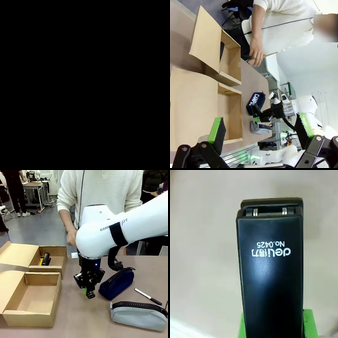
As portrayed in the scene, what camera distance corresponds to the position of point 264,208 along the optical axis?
9.4cm

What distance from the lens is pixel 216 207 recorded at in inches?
8.39

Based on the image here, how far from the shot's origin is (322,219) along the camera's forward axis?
19.8 cm

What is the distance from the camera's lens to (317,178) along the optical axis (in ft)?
0.596

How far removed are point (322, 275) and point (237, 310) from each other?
0.115 metres

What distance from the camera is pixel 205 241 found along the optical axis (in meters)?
0.234

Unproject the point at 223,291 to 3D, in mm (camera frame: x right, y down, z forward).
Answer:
(-37, 45, 262)

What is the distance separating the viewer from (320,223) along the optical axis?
0.200 metres

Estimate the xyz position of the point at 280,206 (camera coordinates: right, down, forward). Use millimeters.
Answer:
(11, -21, 94)

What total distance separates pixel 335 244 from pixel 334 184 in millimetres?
59

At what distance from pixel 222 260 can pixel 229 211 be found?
5.8 centimetres

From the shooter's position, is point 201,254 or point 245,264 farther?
point 201,254

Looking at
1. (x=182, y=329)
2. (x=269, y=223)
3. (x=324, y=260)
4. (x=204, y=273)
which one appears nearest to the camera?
(x=269, y=223)

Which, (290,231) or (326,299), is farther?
(326,299)

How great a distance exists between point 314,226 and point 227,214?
0.277 feet

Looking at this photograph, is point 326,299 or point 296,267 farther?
point 326,299

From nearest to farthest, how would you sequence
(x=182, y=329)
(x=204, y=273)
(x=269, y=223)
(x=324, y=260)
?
(x=269, y=223) < (x=324, y=260) < (x=204, y=273) < (x=182, y=329)

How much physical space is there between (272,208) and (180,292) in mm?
223

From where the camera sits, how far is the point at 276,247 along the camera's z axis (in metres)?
0.090

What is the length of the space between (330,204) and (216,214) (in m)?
0.109

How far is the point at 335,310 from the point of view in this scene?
0.798ft

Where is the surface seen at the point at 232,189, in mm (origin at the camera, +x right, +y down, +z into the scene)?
(-20, -60, 202)

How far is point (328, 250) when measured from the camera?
211 mm
